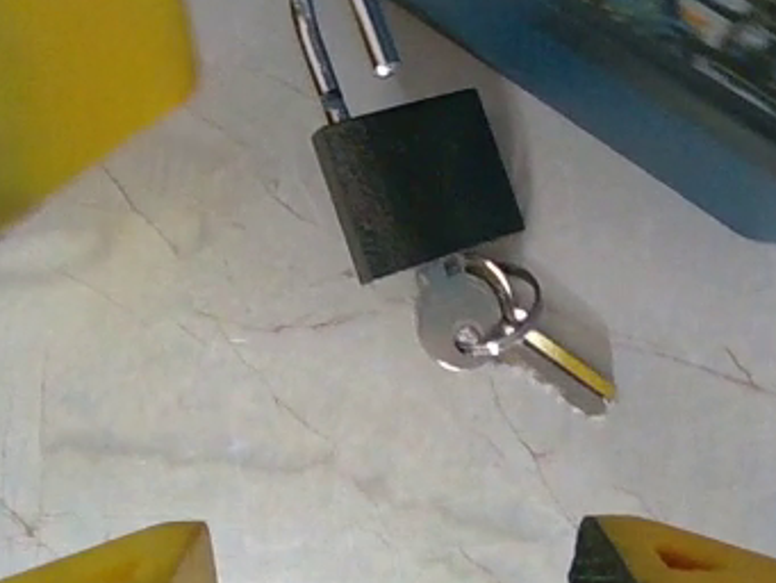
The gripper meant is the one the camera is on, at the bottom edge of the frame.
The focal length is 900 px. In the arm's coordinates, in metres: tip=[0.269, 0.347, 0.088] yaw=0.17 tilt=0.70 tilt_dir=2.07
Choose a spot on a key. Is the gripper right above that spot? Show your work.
Key: at (474, 322)
Going straight down, the gripper lands at: (500, 503)
Gap right in the picture ≈ -0.003 m
Gap up in the picture ≈ 0.033 m
Picture right, in the arm's axes = (cos(yaw), sin(yaw)) = (cos(0.17), sin(0.17)) = (0.986, 0.169)
Picture up, in the arm's axes = (-sin(yaw), cos(yaw)) = (-0.169, 0.986)
Move = gap right × picture right + gap up × picture up = -0.003 × (0.986, 0.169) + 0.033 × (-0.169, 0.986) = (-0.009, 0.032) m
New position = tip + move = (0.269, 0.347) + (-0.009, 0.032) = (0.260, 0.379) m
Length of the move = √((-0.009)² + 0.032²) = 0.033 m
Lined up (within 0.02 m)? 0.033 ≥ 0.02, so no
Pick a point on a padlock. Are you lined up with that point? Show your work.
Padlock: at (415, 174)
Going straight down, the gripper lands at: (500, 503)
Gap right in the picture ≈ -0.010 m
Gap up in the picture ≈ 0.056 m
Picture right, in the arm's axes = (cos(yaw), sin(yaw)) = (cos(0.17), sin(0.17)) = (0.986, 0.169)
Picture up, in the arm's axes = (-sin(yaw), cos(yaw)) = (-0.169, 0.986)
Move = gap right × picture right + gap up × picture up = -0.010 × (0.986, 0.169) + 0.056 × (-0.169, 0.986) = (-0.019, 0.054) m
New position = tip + move = (0.269, 0.347) + (-0.019, 0.054) = (0.250, 0.401) m
Length of the move = √((-0.019)² + 0.054²) = 0.057 m
Lined up (within 0.02 m)? 0.057 ≥ 0.02, so no
